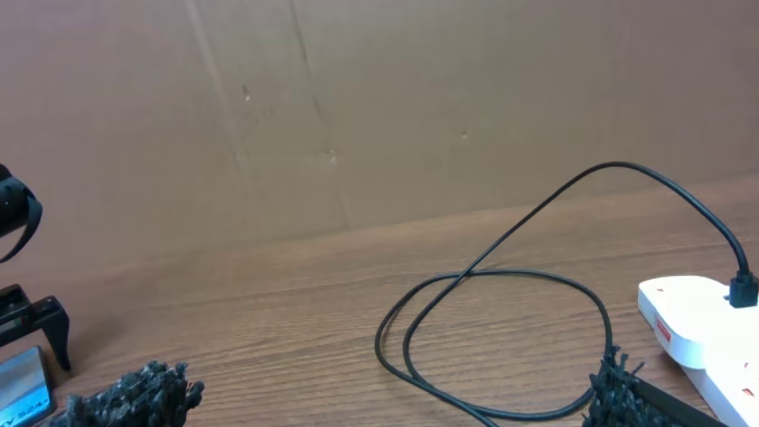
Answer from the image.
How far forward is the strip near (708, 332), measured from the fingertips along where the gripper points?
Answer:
0.146 meters
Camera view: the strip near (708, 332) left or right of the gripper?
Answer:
right
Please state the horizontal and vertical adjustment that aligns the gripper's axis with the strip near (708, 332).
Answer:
right: 0.201 meters; down: 0.098 meters
